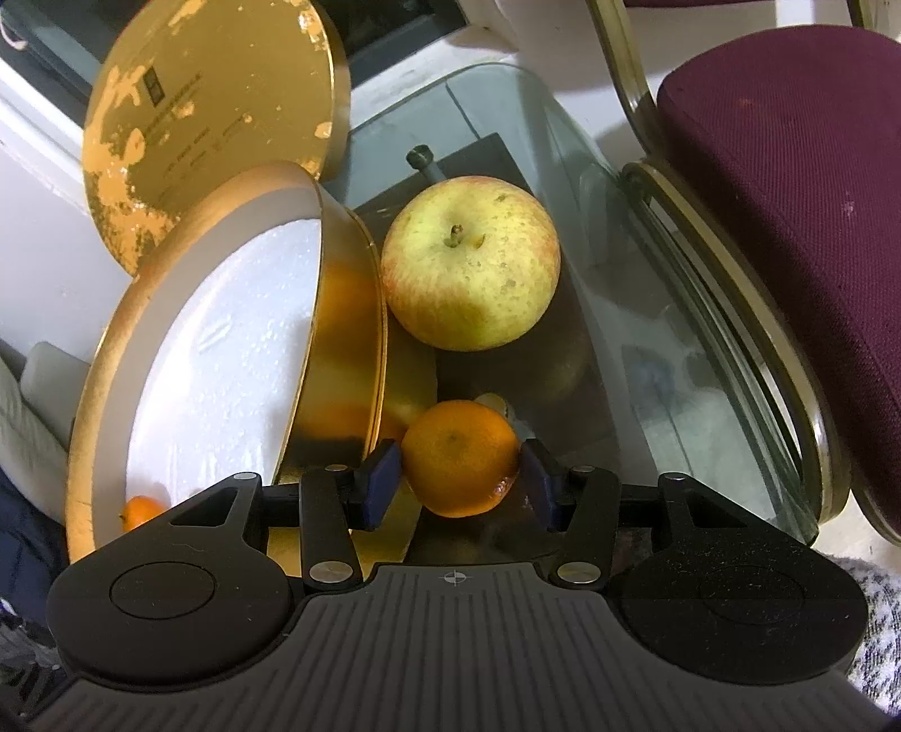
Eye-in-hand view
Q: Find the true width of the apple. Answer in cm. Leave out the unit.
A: 7.3
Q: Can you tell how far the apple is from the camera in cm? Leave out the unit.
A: 15.1
